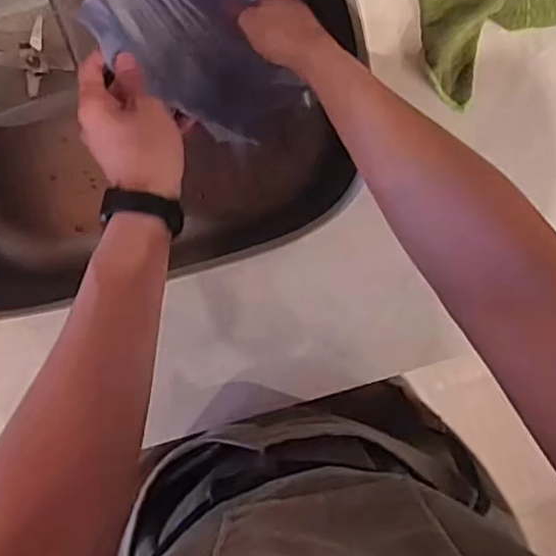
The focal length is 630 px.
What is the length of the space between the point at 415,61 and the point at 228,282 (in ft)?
0.806

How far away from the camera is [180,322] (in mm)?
539

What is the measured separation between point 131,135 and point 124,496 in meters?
0.234

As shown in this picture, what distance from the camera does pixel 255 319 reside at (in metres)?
0.545

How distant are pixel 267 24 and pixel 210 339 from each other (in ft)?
0.878

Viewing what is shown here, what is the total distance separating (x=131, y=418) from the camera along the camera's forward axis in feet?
1.388

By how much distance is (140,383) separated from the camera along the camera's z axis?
43.4 cm

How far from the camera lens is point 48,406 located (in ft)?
1.314

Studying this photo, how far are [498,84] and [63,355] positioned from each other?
0.401 m

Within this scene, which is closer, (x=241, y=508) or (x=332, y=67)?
(x=241, y=508)

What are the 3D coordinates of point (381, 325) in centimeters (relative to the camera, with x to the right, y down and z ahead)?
(8.4, 3.4, 54.2)

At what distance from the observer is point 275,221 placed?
2.610 ft

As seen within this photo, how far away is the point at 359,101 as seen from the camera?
17.64 inches

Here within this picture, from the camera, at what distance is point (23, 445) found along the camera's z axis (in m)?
0.392

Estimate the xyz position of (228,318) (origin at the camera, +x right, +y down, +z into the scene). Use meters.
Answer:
(-0.042, 0.029, 0.542)

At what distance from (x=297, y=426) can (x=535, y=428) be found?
8.84 inches

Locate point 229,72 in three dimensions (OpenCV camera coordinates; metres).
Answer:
(-0.052, -0.216, 0.628)

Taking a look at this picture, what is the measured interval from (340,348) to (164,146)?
0.225 m

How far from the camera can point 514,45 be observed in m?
0.509
